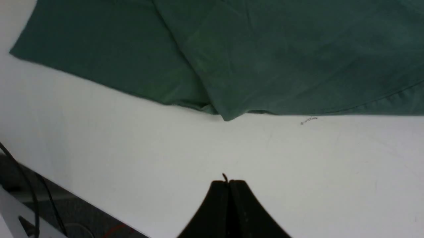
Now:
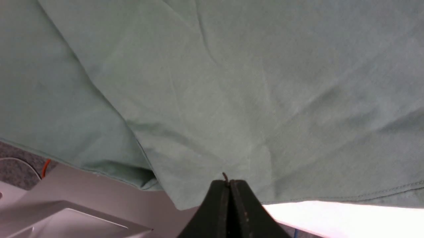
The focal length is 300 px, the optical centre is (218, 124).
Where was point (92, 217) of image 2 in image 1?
out of view
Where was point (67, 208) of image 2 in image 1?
out of view
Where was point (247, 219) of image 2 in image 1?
on the gripper
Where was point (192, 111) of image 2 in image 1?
hidden
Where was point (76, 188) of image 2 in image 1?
out of view
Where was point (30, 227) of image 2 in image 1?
out of view
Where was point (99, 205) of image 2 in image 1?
out of view
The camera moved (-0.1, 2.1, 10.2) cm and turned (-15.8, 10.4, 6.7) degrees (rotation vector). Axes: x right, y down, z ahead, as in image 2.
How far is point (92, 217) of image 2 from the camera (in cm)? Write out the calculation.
In image 1: out of view, so can't triangulate
Depth ≈ 43.0 cm
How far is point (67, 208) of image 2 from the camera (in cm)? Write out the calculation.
In image 1: out of view, so can't triangulate
Depth ≈ 42.9 cm
